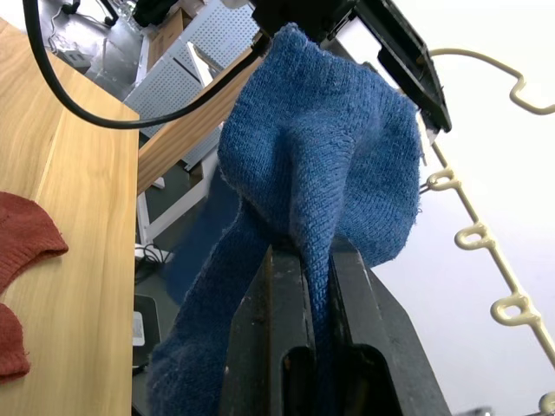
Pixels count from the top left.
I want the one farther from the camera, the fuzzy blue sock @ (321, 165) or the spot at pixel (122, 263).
the spot at pixel (122, 263)
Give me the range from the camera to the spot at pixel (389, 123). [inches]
about 4.4in
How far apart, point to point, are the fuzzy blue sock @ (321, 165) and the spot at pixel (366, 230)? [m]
about 0.033m
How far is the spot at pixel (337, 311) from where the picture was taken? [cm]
about 6.7cm
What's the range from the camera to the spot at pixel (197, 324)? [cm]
about 10.8cm
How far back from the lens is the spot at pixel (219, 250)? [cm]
about 11.2cm
